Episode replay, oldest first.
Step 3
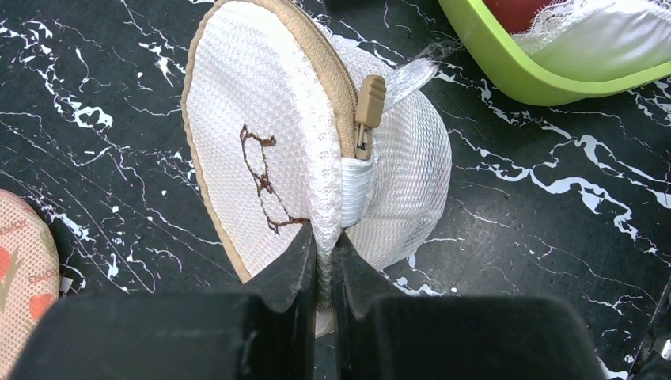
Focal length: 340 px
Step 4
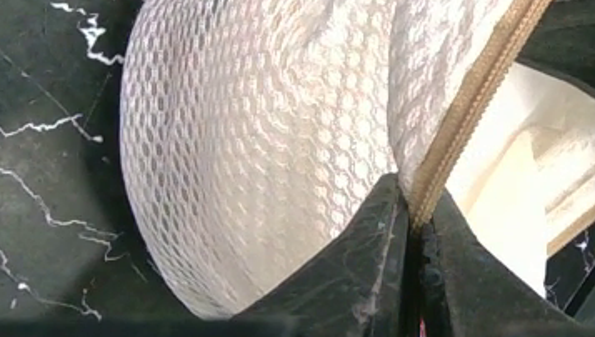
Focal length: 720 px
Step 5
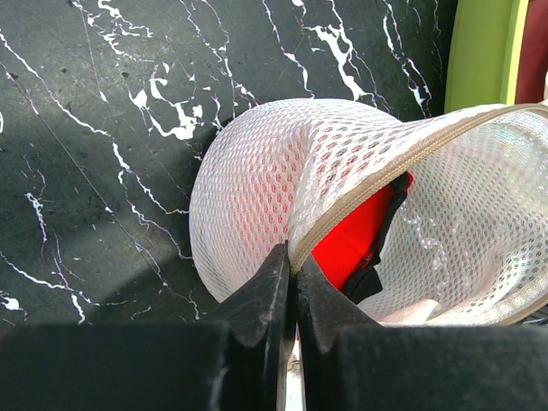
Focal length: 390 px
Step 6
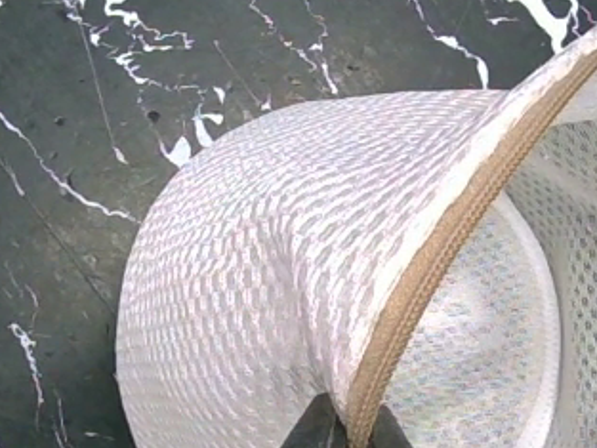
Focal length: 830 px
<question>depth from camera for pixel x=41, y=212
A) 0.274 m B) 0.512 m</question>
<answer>A) 0.274 m</answer>
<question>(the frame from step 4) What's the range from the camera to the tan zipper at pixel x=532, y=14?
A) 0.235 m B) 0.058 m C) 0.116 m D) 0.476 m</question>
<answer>C) 0.116 m</answer>
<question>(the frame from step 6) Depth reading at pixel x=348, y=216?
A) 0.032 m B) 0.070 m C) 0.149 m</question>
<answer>C) 0.149 m</answer>
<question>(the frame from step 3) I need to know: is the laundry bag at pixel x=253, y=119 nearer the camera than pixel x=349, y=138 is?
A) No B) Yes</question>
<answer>A) No</answer>
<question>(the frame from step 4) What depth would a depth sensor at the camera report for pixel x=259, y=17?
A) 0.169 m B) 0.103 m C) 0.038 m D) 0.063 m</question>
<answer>A) 0.169 m</answer>
